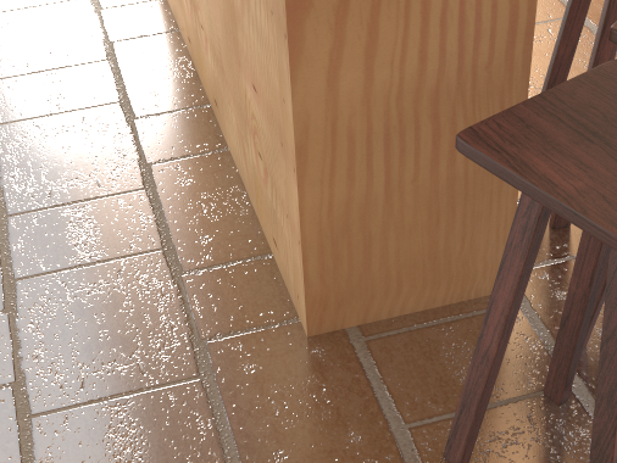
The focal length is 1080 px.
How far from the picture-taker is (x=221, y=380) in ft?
8.43

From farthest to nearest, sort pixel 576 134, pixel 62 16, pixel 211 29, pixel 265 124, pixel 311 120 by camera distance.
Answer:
pixel 62 16 → pixel 211 29 → pixel 265 124 → pixel 311 120 → pixel 576 134

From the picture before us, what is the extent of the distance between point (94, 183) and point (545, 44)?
1.62 meters

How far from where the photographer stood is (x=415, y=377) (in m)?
2.55

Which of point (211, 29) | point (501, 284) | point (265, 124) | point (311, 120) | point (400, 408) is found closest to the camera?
point (501, 284)

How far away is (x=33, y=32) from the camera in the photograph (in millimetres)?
4025

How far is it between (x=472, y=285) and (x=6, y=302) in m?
1.21

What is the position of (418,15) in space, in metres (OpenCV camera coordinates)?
(0.22, -0.44, 2.22)

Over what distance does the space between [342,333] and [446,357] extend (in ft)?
0.88

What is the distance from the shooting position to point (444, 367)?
257 centimetres

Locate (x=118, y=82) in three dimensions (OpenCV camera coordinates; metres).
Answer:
(-0.65, -0.51, 3.71)

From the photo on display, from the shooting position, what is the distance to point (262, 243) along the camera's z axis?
2977mm

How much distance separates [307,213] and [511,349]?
61 centimetres

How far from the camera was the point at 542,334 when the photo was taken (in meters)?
2.64

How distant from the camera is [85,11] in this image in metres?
4.13

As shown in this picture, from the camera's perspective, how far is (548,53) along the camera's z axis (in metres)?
3.72

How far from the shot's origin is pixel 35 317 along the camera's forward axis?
2.78m

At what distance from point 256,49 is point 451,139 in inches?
19.7

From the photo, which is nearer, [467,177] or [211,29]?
[467,177]

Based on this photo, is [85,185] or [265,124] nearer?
[265,124]

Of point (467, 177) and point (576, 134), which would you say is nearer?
point (576, 134)

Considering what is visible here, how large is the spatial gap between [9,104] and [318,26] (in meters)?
1.78

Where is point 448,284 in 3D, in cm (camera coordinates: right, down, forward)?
(35, 13, 270)
